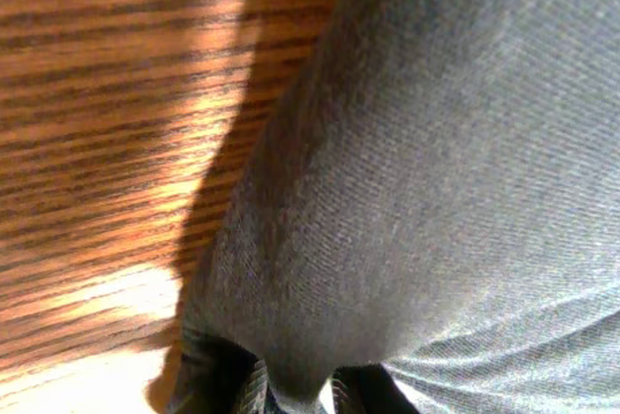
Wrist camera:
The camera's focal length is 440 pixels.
Please say distance from gripper finger tip until the black T-shirt at (473, 151). Report lengths in millimeters.

55 mm

